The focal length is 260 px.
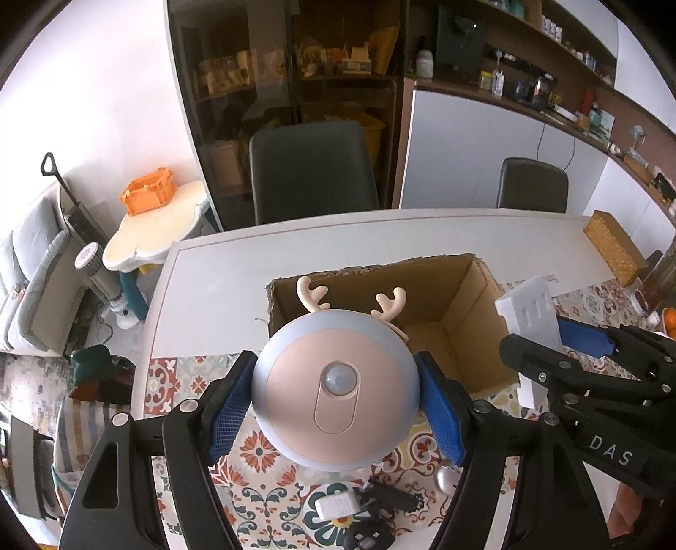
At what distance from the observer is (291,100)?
80.9cm

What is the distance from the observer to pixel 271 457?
0.272 m

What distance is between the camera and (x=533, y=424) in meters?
0.061

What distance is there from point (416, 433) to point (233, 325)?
1.042 feet

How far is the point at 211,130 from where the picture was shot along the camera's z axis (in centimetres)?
83.3

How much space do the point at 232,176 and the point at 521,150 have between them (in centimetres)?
136.0

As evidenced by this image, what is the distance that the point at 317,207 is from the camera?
0.815m

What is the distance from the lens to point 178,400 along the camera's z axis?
1.024 feet

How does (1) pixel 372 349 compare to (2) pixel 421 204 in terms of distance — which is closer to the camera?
(1) pixel 372 349

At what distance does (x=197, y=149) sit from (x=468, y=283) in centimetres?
105.5

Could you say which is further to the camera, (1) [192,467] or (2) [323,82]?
(2) [323,82]

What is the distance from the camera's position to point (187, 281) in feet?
1.494

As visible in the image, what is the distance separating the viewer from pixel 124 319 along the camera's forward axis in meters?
1.172

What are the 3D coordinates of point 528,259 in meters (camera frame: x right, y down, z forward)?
(0.443, -0.064, 0.473)

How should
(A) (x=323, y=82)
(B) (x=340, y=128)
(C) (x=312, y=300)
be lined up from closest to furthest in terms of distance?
(C) (x=312, y=300) < (B) (x=340, y=128) < (A) (x=323, y=82)

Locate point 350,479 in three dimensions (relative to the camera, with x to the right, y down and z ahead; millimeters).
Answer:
(18, 234, 254)

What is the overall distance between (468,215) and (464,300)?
0.363 meters

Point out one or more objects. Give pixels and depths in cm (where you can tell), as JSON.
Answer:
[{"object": "white adapter", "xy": [335, 505], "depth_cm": 20.1}, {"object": "open cardboard box", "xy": [460, 334], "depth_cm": 32.5}, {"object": "white hub", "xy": [532, 317], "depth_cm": 11.9}, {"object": "straw-coloured block", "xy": [612, 245]}]
